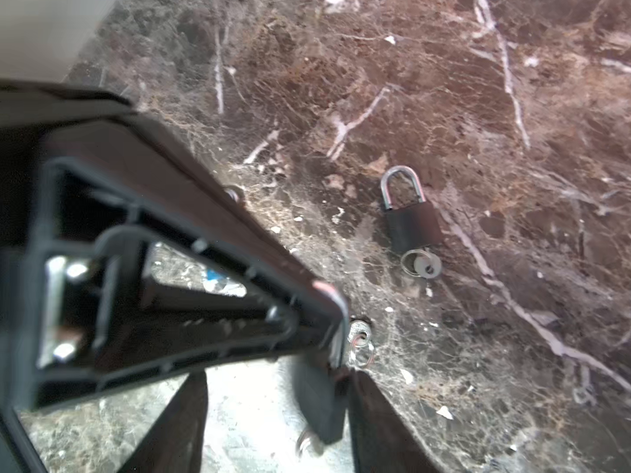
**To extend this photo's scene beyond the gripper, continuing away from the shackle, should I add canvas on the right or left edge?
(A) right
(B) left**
(B) left

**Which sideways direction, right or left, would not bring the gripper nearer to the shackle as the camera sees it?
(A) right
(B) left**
(B) left

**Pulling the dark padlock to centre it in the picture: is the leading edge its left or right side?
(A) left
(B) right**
(A) left

